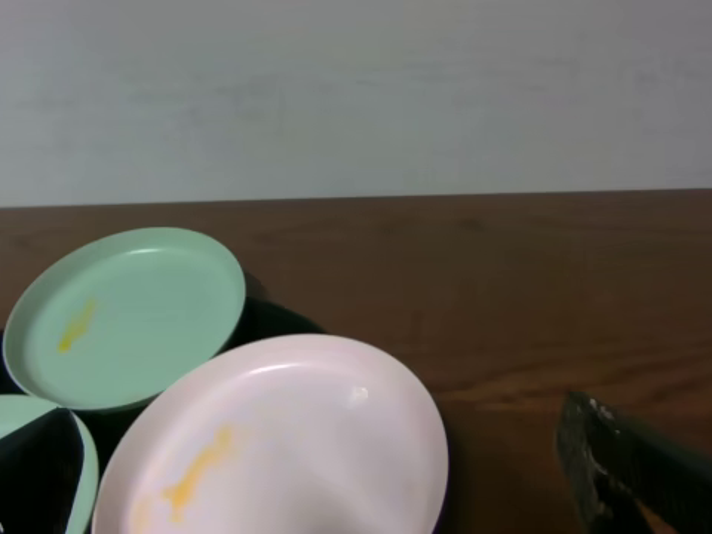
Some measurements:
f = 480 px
How far does point <40, 122> lie from the point of view of this shot? Roughly is fine. Write numbers in words.
Answer:
five hundred fifty-eight millimetres
what is the distance from camera to point <110, 333> minus the distance to point <273, 467>
Roughly is fine. Write numbers in words.
Answer:
ninety-four millimetres
Who's closer to the camera, point <322, 252> or point <183, 211>?
Answer:
point <322, 252>
Which is the more faraway one, point <429, 426> or point <634, 171>?
Answer:
point <634, 171>
